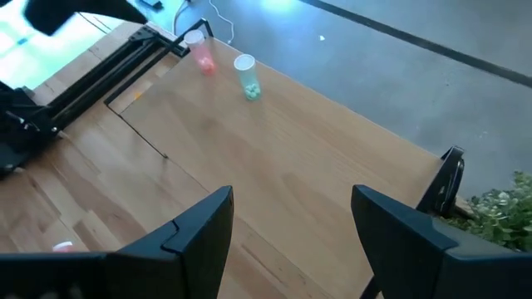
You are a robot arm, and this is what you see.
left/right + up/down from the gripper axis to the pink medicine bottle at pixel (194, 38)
The alignment correction needed for the pink medicine bottle at pixel (194, 38) in the end effector's frame is 5.1 inches to the left and 2.8 inches up.
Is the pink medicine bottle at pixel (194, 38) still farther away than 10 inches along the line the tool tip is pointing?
yes
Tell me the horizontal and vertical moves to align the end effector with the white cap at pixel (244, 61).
1.7 inches to the left and 1.6 inches up to line up with the white cap at pixel (244, 61).
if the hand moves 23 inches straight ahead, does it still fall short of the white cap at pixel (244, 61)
no
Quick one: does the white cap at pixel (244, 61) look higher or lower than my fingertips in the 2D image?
In the 2D image, the white cap at pixel (244, 61) appears higher than the fingertips.
